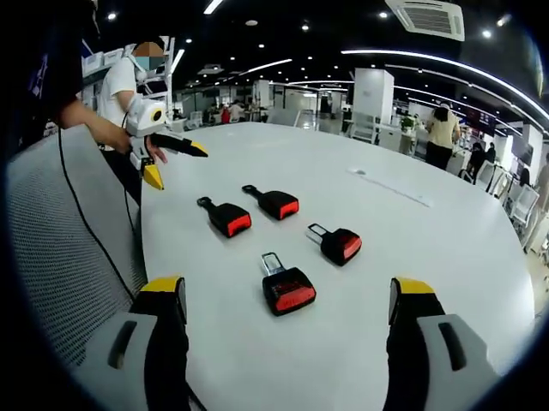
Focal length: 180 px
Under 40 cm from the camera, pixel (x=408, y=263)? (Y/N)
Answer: Y
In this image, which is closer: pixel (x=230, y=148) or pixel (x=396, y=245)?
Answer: pixel (x=396, y=245)
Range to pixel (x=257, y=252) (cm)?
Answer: 28.1
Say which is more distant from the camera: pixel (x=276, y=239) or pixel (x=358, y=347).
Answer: pixel (x=276, y=239)
